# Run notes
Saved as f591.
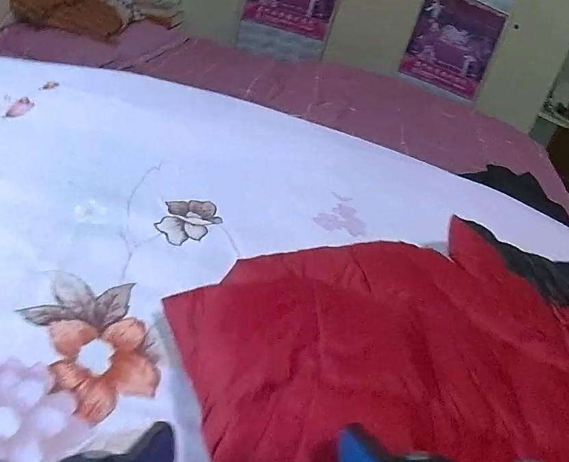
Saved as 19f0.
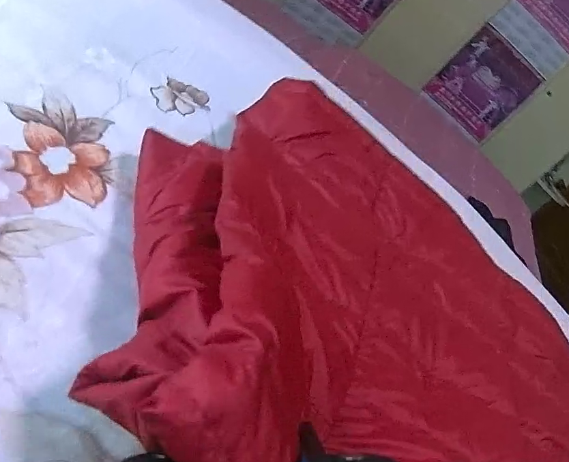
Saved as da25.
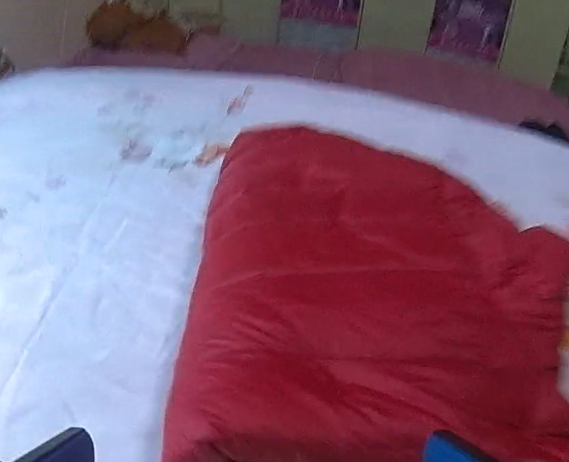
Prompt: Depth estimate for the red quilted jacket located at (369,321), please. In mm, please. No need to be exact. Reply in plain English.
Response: About 258 mm from the camera.

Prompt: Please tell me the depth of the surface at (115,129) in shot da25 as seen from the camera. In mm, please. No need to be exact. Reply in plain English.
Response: Estimated at 561 mm.

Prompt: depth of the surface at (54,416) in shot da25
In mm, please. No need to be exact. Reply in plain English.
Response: Roughly 254 mm.

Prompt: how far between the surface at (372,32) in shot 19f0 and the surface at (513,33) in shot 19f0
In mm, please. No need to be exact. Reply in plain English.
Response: Estimated: 641 mm.

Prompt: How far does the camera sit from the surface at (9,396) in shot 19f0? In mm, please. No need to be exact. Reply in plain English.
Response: It's roughly 141 mm from the lens.

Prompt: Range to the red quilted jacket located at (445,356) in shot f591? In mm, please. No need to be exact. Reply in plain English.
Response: Estimated at 238 mm.

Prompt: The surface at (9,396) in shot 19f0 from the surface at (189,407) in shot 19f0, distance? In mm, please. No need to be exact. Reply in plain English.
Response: Roughly 76 mm in a straight line.

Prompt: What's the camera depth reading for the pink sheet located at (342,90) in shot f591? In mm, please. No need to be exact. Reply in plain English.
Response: 1528 mm, roughly.

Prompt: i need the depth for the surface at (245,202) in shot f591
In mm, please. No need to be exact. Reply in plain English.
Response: Close to 348 mm.

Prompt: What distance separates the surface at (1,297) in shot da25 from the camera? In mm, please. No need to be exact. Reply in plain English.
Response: 326 mm.

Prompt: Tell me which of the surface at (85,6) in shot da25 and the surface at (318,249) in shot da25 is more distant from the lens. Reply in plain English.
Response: The surface at (85,6) in shot da25 sits farther back.

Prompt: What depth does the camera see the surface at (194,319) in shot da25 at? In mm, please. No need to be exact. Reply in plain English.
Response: Depth: 274 mm.

